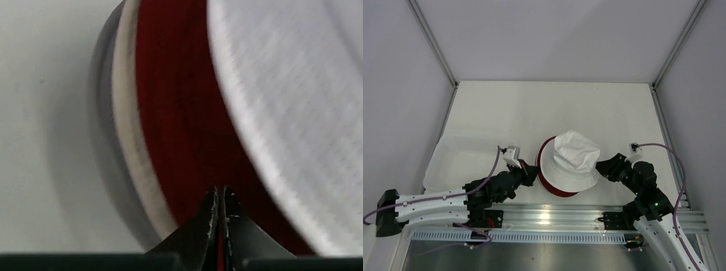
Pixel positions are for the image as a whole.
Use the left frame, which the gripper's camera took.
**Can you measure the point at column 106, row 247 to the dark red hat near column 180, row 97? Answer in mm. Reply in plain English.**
Measured point to point, the point at column 106, row 247 and the dark red hat near column 180, row 97 are 161 mm apart.

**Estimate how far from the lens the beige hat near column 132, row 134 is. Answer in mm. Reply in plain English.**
Seen from the camera, the beige hat near column 132, row 134 lies at a depth of 170 mm.

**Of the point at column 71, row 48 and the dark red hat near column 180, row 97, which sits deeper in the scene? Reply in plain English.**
Of the point at column 71, row 48 and the dark red hat near column 180, row 97, the one farther from the camera is the point at column 71, row 48.

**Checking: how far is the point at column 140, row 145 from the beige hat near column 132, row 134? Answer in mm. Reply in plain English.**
Measured in 3D, the distance from the point at column 140, row 145 to the beige hat near column 132, row 134 is 7 mm.

